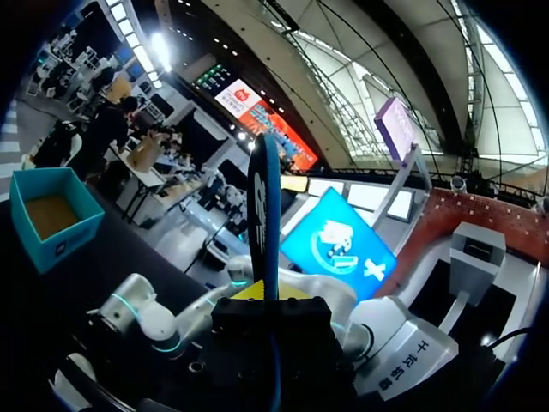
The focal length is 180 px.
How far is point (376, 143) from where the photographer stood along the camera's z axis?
15.969ft

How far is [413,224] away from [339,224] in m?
1.632

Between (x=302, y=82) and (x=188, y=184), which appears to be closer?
(x=188, y=184)

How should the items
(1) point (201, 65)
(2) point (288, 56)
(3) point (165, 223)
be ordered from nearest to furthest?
1. (3) point (165, 223)
2. (2) point (288, 56)
3. (1) point (201, 65)

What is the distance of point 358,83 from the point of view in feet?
14.040

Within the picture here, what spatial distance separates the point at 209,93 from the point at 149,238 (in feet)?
20.195

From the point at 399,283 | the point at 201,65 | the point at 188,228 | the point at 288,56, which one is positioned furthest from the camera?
the point at 201,65

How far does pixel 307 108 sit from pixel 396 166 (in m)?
3.846

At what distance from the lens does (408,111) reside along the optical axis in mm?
3469

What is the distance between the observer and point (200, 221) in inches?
80.28

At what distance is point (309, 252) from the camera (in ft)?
4.512

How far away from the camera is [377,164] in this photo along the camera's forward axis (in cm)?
477.4

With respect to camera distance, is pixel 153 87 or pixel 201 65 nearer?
pixel 153 87

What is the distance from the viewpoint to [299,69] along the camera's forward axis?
5117 millimetres

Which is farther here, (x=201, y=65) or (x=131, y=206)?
(x=201, y=65)

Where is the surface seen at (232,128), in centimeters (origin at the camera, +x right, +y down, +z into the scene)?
(-152.9, -314.3, 633.6)

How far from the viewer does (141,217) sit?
207.6cm

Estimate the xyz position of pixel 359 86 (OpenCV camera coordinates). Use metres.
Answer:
(2.803, -4.002, 4.341)

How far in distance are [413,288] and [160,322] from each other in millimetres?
2324

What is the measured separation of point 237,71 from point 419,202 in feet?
23.944

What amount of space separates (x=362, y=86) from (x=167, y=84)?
23.585 feet

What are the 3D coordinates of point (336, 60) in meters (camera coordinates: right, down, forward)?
(2.030, -4.769, 4.030)

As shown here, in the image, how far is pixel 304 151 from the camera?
22.405 ft
